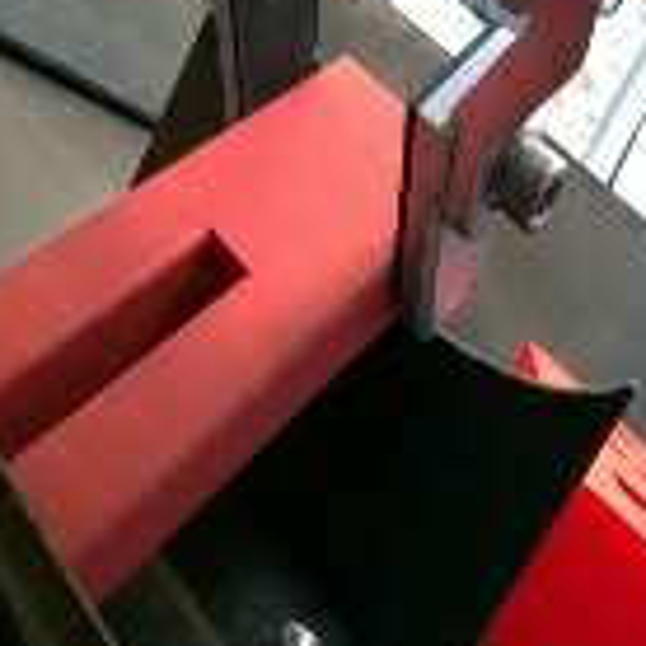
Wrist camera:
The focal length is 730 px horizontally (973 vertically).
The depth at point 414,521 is 6 inches.
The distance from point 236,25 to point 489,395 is 3 inches.
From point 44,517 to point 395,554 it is 3 inches.
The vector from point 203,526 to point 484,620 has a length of 2 inches.
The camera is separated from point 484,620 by 6 inches.
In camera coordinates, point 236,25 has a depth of 5 inches.
